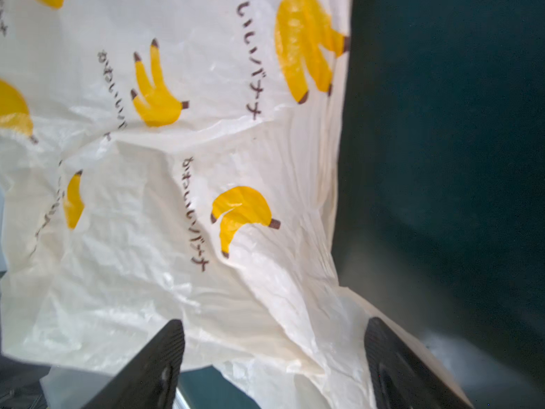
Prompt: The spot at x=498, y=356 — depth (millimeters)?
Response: 112 mm.

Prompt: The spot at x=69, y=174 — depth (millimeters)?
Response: 197 mm.

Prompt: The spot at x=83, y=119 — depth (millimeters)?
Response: 195 mm.

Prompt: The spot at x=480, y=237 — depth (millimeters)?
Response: 111 mm.

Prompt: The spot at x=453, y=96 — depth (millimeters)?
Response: 111 mm.

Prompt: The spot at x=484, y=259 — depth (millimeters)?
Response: 111 mm.

